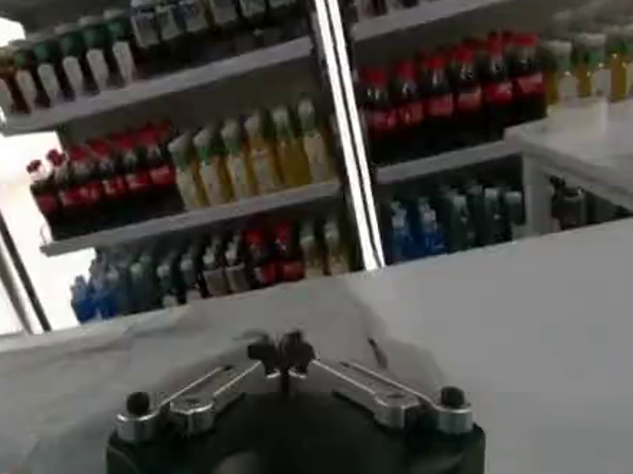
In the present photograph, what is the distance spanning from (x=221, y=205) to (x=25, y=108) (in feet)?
2.03

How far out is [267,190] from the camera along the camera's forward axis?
1.29 metres

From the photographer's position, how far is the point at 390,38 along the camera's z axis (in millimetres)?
1452

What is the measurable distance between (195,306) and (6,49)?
1.12m

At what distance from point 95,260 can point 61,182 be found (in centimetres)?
36.8

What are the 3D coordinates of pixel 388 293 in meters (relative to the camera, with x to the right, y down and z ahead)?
(0.073, 0.058, 0.500)

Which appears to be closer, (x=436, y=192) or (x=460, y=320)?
(x=460, y=320)

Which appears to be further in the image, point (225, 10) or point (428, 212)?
point (428, 212)

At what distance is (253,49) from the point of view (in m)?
1.23

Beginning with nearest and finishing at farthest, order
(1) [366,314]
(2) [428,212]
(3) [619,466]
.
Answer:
1. (3) [619,466]
2. (1) [366,314]
3. (2) [428,212]

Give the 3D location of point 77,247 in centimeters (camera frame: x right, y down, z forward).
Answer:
(-69.7, 2.9, 132.6)

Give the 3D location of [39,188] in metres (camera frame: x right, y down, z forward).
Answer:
(-0.796, -0.142, 1.301)

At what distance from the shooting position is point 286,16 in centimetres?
121.9

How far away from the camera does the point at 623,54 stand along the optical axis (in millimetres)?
1200

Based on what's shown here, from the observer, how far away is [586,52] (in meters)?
1.20

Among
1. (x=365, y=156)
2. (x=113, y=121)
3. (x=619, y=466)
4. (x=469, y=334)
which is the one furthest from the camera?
(x=113, y=121)

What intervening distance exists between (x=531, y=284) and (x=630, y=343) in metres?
0.11

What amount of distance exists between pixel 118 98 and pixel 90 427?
1.05m

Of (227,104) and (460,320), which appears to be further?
(227,104)

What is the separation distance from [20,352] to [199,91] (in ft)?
3.84

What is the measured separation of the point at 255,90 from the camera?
155.3cm

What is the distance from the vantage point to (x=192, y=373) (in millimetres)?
429

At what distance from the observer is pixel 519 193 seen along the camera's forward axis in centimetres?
129.7
